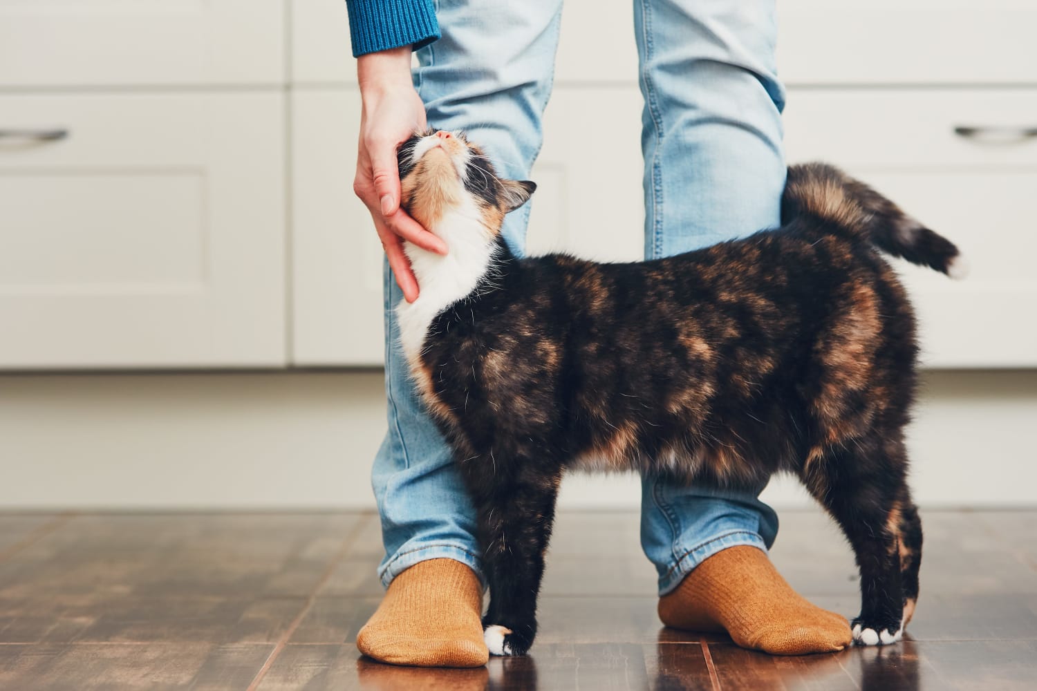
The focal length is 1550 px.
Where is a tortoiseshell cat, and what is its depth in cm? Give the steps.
Position in the image: (671, 367)
Edge pixels: (402, 331), (908, 401)
Span in pixels = √((908 − 402)² + (401 − 331)²) = 511 px
Physical span ≈ 40.0 cm
Depth = focal length × physical span / span in pixels = 1550 × 40.0 / 511 = 121.3 cm
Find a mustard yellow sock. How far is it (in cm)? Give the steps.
Position in the image: (752, 607)
Edge pixels: (677, 587), (849, 636)
Span in pixels = √((849 − 677)² + (636 − 587)²) = 179 px
Physical span ≈ 14.1 cm
Depth = focal length × physical span / span in pixels = 1550 × 14.1 / 179 = 122.1 cm
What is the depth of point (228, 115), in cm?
177.9
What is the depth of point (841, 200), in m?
1.268
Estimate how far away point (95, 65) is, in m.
1.779
